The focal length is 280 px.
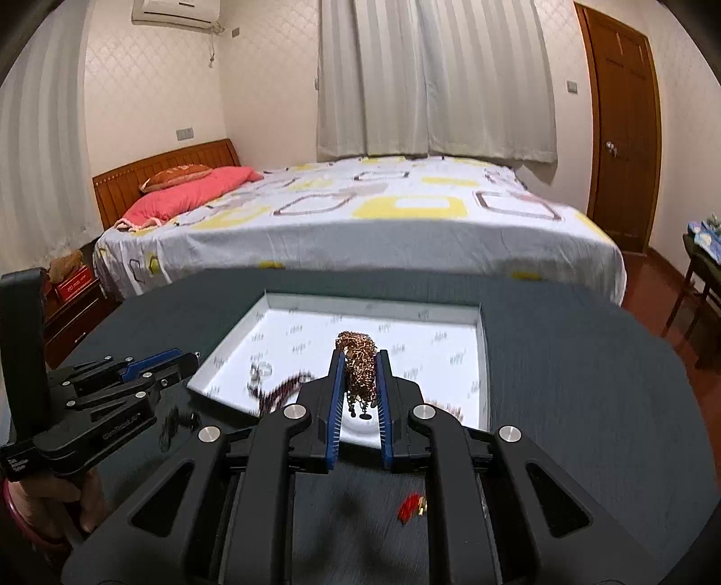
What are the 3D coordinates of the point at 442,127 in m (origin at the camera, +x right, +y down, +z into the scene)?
(0.531, -1.059, 1.529)

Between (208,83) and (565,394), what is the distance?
2.75 meters

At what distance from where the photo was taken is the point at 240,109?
1813mm

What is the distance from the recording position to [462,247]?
0.52 m

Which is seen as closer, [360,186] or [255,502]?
[255,502]

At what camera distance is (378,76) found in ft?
4.66

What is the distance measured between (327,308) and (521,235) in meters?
0.39

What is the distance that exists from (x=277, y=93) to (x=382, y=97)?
0.86 meters

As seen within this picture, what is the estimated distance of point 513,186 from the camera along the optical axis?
94.1cm

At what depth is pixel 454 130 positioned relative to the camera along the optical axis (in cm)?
150.5

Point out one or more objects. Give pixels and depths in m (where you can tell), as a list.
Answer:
- bed (361, 216): 0.590 m
- red pillow (194, 189): 1.217 m
- wooden door (624, 131)

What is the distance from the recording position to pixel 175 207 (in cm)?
107.2

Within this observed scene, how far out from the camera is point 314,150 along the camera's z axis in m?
1.90

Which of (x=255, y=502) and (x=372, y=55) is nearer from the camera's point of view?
(x=255, y=502)

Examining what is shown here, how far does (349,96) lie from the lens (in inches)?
61.81

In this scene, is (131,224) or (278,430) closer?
(278,430)

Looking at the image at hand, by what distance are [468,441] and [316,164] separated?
2.13m

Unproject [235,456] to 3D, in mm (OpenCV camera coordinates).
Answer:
(-34, 46, 60)
